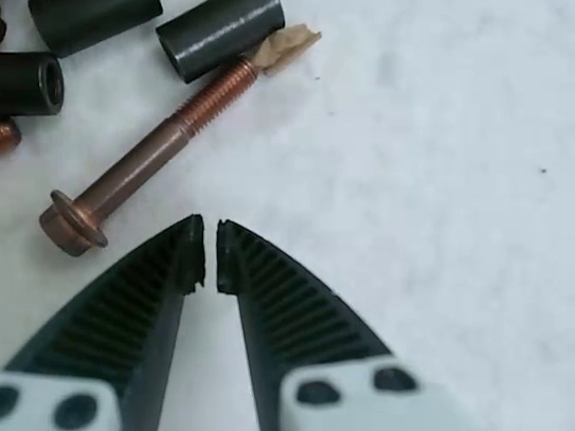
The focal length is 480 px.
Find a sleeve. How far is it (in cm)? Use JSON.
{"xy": [220, 27], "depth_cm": 13.6}
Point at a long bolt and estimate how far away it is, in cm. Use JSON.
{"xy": [153, 149], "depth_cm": 13.7}
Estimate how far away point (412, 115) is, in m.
0.152
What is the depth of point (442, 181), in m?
0.150
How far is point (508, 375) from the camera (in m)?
0.143
